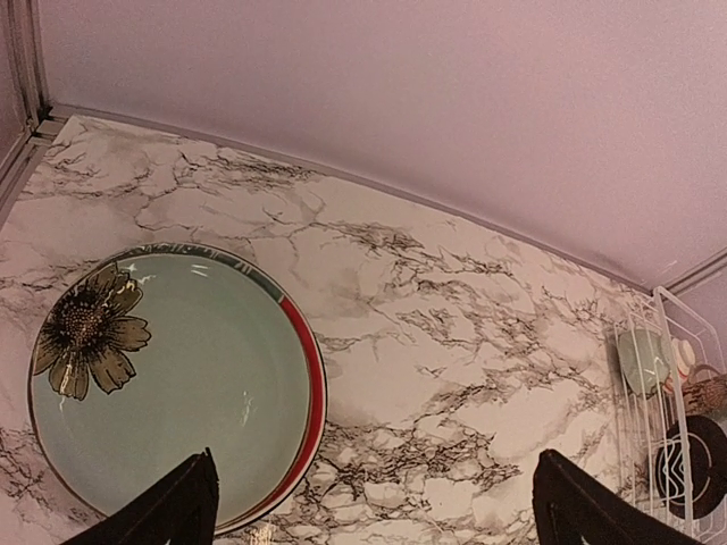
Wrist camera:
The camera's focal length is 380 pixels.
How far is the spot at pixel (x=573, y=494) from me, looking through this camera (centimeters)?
6.9 cm.
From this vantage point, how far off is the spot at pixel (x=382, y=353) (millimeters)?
352 mm.
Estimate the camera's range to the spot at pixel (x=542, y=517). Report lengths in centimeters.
8.2 cm.
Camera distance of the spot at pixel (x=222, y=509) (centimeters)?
20.0 cm.
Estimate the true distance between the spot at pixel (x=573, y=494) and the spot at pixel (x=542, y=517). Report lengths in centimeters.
2.0 cm.
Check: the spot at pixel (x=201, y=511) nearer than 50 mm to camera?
No.
